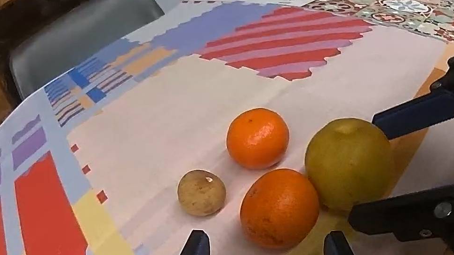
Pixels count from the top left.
**Question:** What's the camera's distance to the patchwork tablecloth near 340,70?
A. 16 centimeters
B. 26 centimeters
C. 6 centimeters
D. 10 centimeters
**Answer:** B.

**Question:** Camera distance of the small brown fruit near 202,193?
A. 16 centimeters
B. 7 centimeters
C. 34 centimeters
D. 75 centimeters
**Answer:** A.

**Question:** is the small brown fruit near 202,193 thinner than 4 centimeters across
A. No
B. Yes
**Answer:** B.

